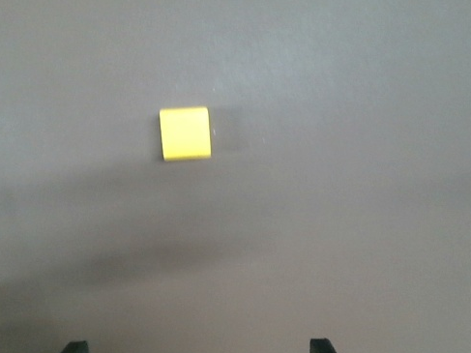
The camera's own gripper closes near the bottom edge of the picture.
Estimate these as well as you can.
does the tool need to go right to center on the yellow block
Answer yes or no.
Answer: no
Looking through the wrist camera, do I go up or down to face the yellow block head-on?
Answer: up
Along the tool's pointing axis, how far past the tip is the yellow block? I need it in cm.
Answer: 23.8 centimeters
